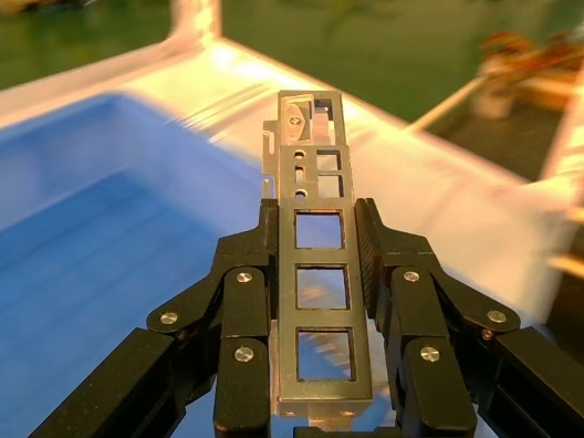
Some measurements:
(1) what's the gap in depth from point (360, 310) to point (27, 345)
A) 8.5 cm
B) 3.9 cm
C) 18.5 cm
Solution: C
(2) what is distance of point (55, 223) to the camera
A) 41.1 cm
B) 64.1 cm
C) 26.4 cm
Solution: A
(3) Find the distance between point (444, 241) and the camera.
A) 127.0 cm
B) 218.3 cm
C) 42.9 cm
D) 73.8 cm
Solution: C
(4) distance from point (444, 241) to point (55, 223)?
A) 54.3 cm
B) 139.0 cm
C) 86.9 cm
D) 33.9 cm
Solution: D
